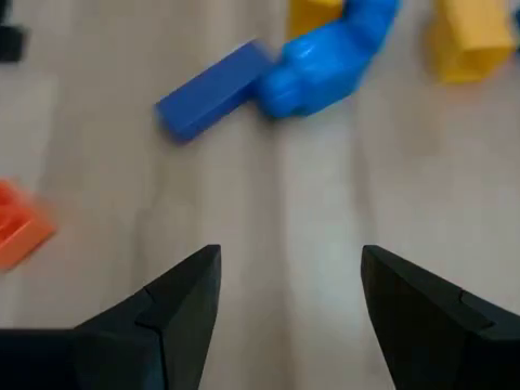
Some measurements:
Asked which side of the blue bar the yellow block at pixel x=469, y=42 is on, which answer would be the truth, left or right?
right
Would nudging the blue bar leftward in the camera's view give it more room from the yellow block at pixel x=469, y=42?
yes
